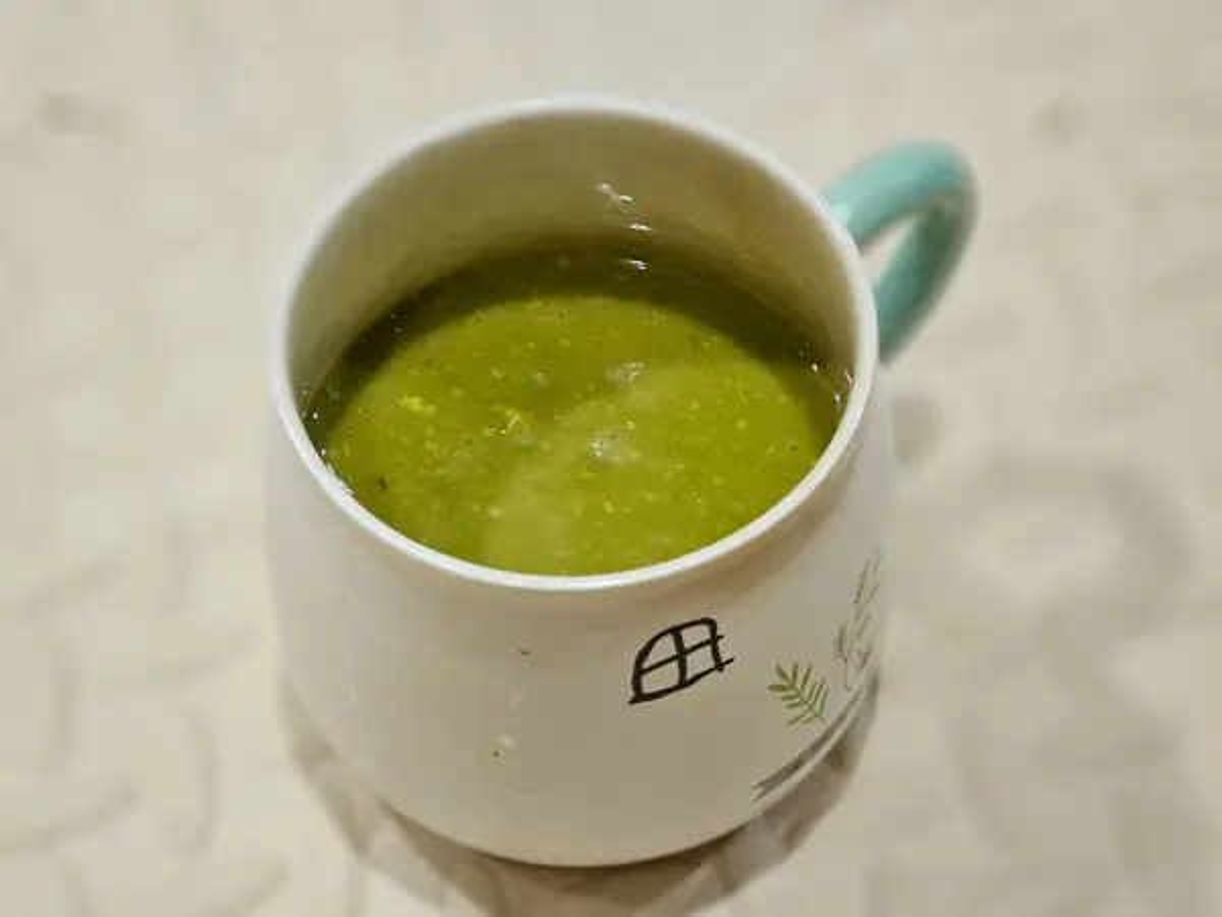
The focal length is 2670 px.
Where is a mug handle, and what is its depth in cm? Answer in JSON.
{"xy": [925, 243], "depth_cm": 41.9}
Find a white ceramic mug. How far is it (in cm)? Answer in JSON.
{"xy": [622, 644], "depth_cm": 34.9}
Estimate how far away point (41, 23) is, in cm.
52.1
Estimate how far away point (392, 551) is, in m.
0.348
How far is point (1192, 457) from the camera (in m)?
0.452
